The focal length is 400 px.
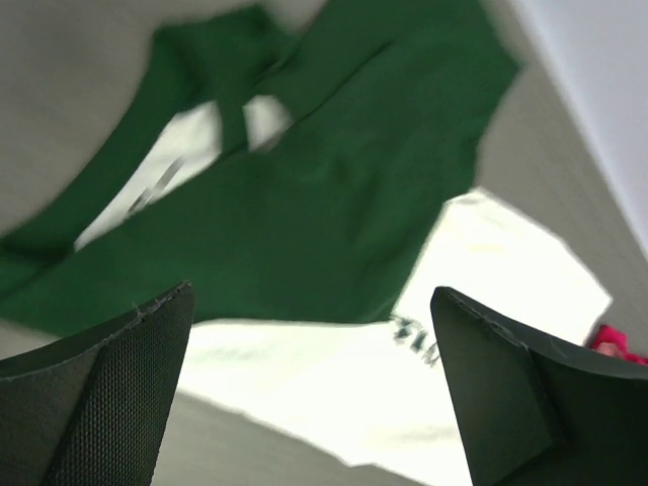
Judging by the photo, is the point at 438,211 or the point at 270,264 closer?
the point at 270,264

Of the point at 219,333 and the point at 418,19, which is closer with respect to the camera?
the point at 219,333

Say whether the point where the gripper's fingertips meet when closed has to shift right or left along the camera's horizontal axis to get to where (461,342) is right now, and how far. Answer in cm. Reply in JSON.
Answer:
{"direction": "right", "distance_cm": 4.5}

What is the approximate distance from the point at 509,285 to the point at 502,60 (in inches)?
9.84

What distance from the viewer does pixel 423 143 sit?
36.9 centimetres

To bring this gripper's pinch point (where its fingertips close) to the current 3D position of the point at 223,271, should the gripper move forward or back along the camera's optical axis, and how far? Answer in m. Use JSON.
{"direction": "forward", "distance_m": 0.145}

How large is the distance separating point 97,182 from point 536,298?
49.6cm

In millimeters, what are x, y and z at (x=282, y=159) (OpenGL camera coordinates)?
(-32, 66, -305)

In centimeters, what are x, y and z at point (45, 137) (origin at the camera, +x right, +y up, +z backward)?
(-16.6, 6.4, -23.3)

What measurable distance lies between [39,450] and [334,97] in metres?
0.301

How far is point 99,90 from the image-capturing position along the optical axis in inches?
9.55

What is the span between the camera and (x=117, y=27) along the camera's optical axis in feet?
0.795

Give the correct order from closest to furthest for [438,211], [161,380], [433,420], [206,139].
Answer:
[161,380]
[206,139]
[438,211]
[433,420]

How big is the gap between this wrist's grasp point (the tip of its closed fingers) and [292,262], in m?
0.174

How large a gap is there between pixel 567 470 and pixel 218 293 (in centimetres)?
25.4

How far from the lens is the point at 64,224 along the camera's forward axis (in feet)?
0.792

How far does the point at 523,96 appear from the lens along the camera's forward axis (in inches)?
17.13

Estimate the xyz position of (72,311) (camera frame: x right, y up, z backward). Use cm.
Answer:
(-16.0, -4.2, -24.9)

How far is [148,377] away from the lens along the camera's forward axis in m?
0.109

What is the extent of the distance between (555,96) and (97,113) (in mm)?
475

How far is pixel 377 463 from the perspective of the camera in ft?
1.347

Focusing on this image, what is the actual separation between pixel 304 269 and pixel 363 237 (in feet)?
0.208

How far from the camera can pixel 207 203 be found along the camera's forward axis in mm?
283

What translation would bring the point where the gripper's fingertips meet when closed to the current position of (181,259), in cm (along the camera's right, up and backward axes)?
(-9.7, 0.8, -12.9)

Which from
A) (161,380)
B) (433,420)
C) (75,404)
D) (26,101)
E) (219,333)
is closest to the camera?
(75,404)

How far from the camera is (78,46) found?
23.4 centimetres

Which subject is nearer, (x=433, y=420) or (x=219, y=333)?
(x=219, y=333)
